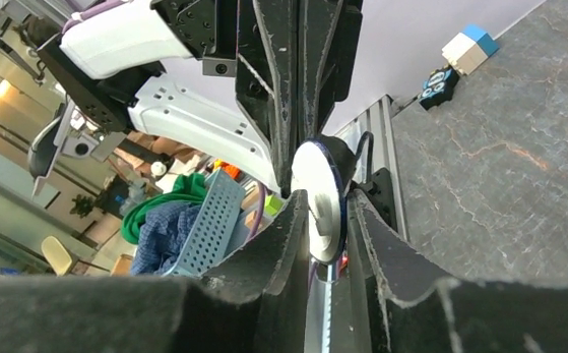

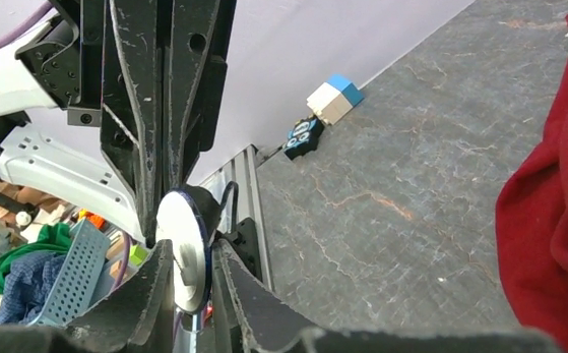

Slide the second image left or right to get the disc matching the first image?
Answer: Right.
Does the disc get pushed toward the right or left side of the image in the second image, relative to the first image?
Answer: Left.
